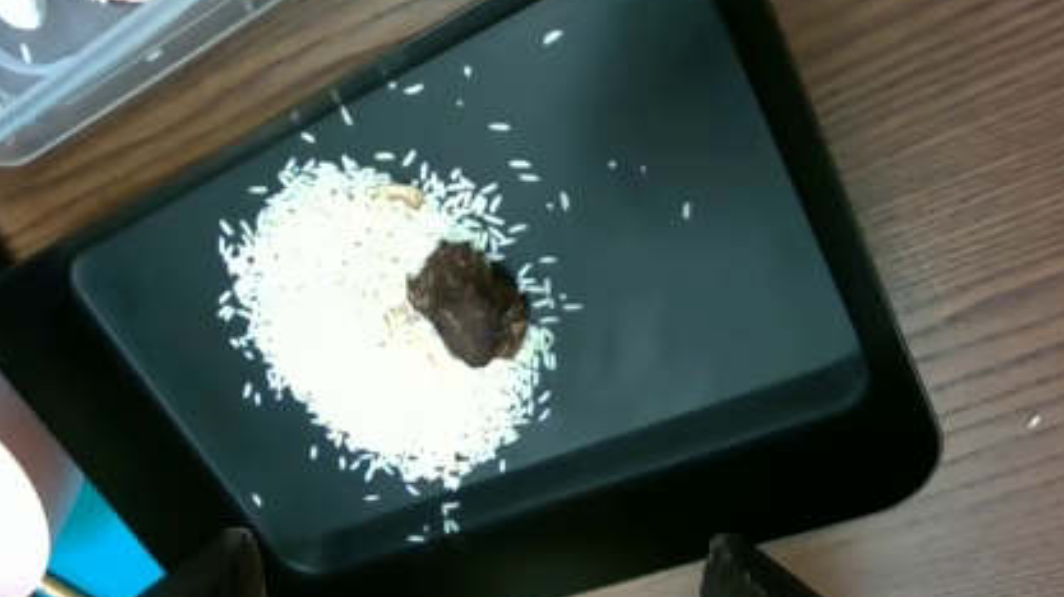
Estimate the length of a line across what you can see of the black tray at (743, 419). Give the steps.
Real size ~ 27.4 cm
Edges: (94, 480), (835, 183)
Apparent size = sqrt((835 - 94)**2 + (480 - 183)**2) = 798 px
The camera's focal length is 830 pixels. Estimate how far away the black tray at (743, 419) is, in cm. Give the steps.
Depth = focal length * real size / apparent size = 830 * 27.4 / 798 = 28.5 cm
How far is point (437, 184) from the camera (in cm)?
26.9
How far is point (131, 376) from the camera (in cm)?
32.3
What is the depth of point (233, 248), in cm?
29.3
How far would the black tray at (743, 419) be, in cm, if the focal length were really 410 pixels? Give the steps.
Depth = focal length * real size / apparent size = 410 * 27.4 / 798 = 14.1 cm
